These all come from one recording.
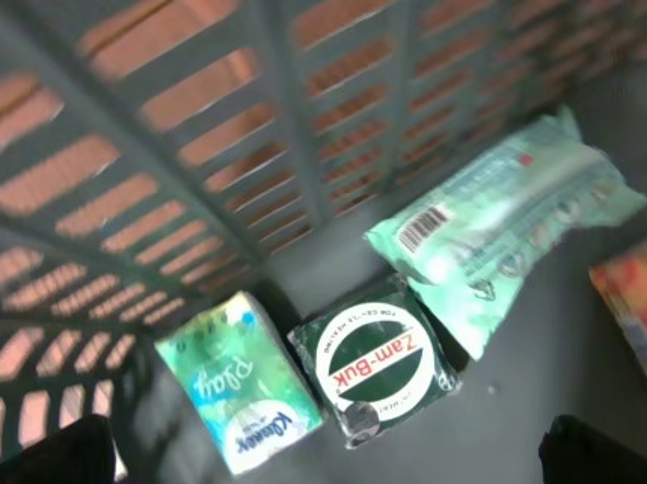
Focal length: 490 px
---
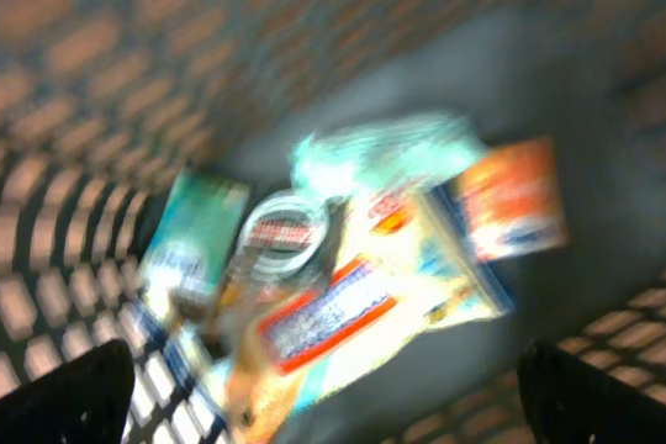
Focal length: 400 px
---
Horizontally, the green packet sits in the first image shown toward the left.
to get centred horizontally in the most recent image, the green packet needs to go right.
